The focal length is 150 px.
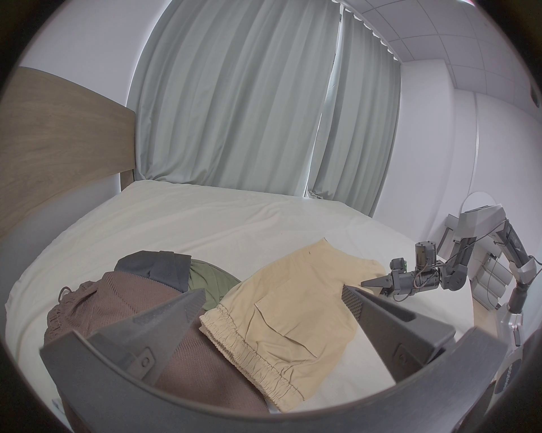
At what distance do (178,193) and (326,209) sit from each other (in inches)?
39.87

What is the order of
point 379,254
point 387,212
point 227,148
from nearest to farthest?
point 379,254, point 227,148, point 387,212

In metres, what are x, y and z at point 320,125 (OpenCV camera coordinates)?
(0.457, -0.839, 1.176)

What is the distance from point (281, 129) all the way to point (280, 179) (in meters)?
0.420

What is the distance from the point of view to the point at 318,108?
1.089 m

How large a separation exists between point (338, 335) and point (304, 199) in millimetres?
1183

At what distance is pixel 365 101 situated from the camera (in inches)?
47.00

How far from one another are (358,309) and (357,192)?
1.923m

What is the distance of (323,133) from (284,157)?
1.532 ft

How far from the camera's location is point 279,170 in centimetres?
123.6

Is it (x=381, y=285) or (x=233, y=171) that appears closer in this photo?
(x=381, y=285)

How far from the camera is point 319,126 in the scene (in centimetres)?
117.9

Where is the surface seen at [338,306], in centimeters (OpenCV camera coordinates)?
(12.8, 17.0, 23.6)

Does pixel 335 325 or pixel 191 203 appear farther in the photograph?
pixel 191 203

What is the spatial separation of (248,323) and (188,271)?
139mm

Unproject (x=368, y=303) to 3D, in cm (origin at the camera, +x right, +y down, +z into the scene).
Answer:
(5.6, 5.0, 6.6)

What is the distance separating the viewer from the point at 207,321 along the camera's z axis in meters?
0.137

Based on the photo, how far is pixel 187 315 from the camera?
0.068 m

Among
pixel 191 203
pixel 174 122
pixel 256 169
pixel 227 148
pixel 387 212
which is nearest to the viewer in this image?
pixel 191 203

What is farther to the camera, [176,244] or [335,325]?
[176,244]

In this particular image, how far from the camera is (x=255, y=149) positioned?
1080mm

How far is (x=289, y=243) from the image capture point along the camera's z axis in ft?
1.622

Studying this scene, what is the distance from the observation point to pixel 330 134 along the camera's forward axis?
1.253 m
